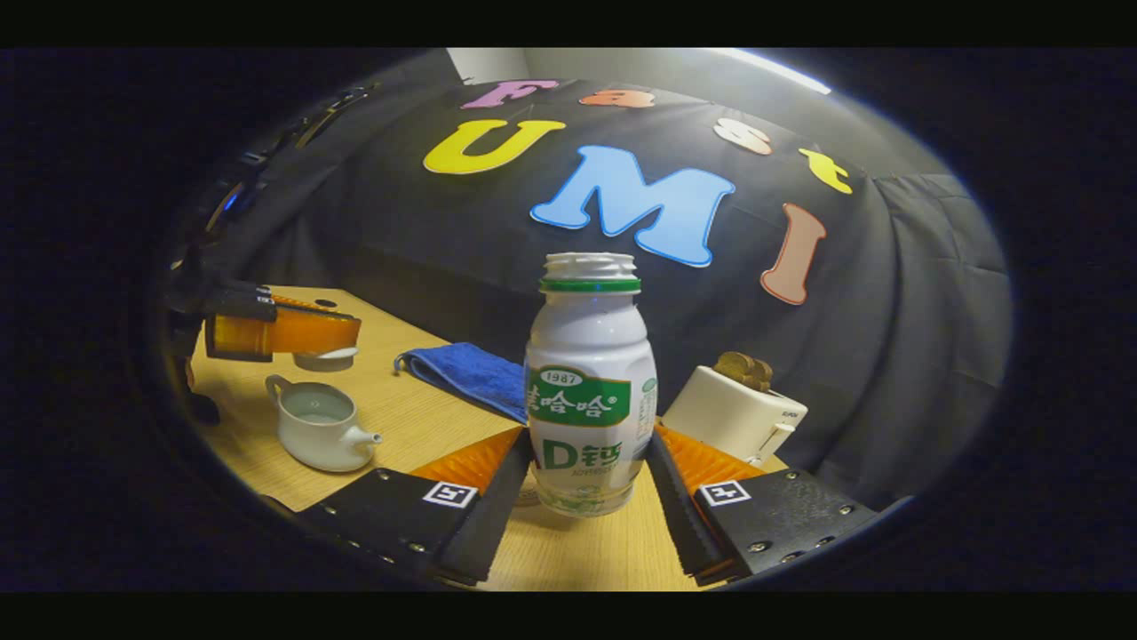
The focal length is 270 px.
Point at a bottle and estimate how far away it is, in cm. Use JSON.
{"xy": [590, 361], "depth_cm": 9.7}
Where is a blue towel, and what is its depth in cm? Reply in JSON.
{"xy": [467, 372], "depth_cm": 36.0}
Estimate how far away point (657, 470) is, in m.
0.109
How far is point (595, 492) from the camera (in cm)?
11.6
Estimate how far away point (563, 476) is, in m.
0.115
